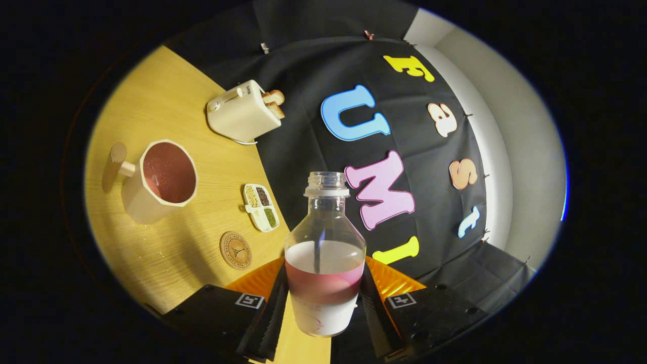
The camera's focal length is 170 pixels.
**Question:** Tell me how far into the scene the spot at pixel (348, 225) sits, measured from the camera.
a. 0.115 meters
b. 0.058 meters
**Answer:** a.

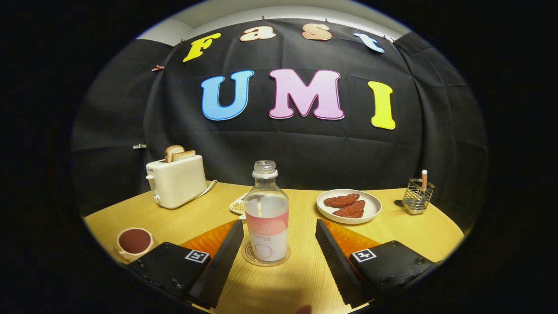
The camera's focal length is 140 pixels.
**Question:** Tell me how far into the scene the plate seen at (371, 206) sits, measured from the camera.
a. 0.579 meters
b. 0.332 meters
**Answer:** b.

